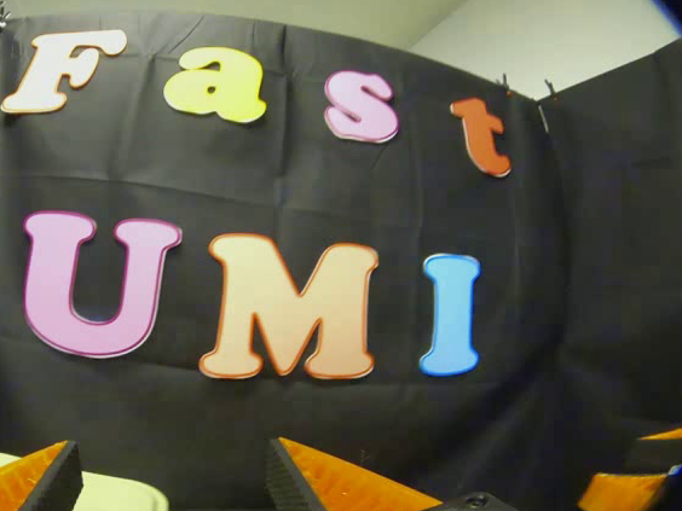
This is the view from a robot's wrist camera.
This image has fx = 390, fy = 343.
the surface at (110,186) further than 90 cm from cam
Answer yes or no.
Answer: no
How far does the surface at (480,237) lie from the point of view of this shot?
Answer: 85.0 cm
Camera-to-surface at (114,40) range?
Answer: 64.5 cm
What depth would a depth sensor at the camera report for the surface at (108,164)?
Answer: 59.0 cm
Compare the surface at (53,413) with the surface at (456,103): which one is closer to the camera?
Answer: the surface at (53,413)
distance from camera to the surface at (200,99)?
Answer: 69.4 cm
